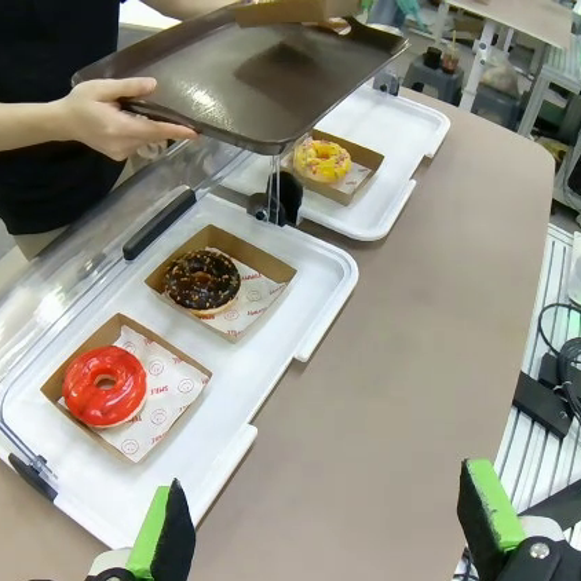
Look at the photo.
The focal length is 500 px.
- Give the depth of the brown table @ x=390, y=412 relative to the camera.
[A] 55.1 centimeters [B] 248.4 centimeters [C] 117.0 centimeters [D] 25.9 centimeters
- [A] 55.1 centimeters
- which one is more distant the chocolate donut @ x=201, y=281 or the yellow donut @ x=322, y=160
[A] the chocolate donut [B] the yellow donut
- [B] the yellow donut
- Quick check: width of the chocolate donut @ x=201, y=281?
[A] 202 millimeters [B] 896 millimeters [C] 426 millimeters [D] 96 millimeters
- [D] 96 millimeters
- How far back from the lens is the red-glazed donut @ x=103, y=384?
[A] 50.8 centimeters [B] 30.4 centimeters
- [A] 50.8 centimeters
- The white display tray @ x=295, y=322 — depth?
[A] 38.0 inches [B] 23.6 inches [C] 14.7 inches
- [B] 23.6 inches
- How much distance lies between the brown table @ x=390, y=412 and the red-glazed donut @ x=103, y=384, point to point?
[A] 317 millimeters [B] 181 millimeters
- [A] 317 millimeters
